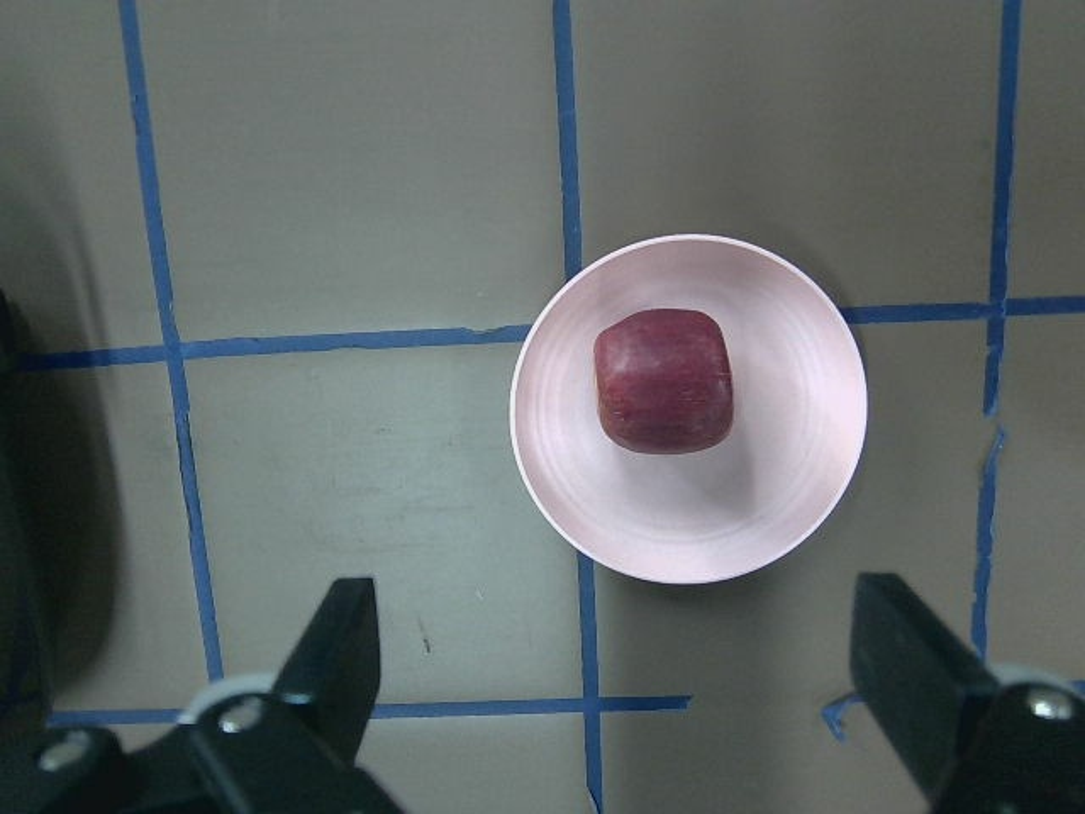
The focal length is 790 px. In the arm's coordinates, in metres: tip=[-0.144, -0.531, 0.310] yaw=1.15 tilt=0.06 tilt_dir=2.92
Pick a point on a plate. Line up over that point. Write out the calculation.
Plate: pixel (709, 516)
Spot straight below the gripper: (596, 407)
Gap right in the picture: about 0.067 m
Gap up in the picture: about -0.075 m
Picture right, in the arm's axes = (cos(yaw), sin(yaw)) = (cos(1.15), sin(1.15)) = (0.408, 0.913)
Picture up, in the arm's axes = (-sin(yaw), cos(yaw)) = (-0.913, 0.408)
Move = gap right * picture right + gap up * picture up = 0.067 * (0.408, 0.913) + (-0.075) * (-0.913, 0.408) = (0.096, 0.031) m
Goal = tip + move = (-0.144, -0.531) + (0.096, 0.031) = (-0.048, -0.500) m
Length of the move = sqrt(0.096^2 + 0.031^2) = 0.101 m
Lined up to begin with (within 0.02 m)? 0.101 >= 0.02, so no
